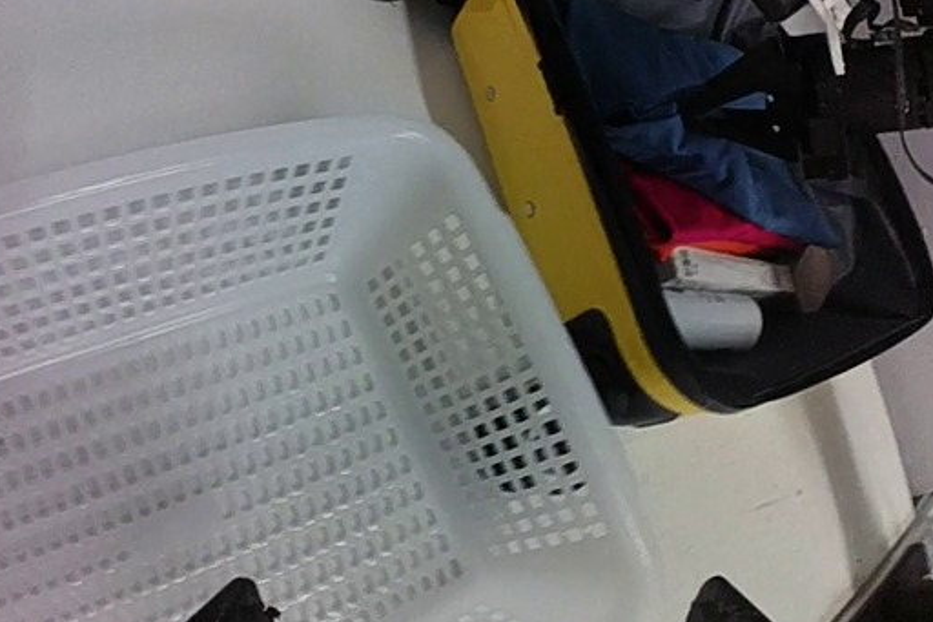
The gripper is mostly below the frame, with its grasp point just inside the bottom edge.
<question>Align with the basket located at (272, 356): left or right?</question>
<answer>Left.</answer>
<question>In the left-right direction, how far is the blue cloth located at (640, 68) from the fingers (inches)?</question>
<answer>4.7 inches right.</answer>
<question>The blue cloth — how far ahead of the fingertips along the approach axis (inches)?</question>
<answer>16.5 inches.</answer>
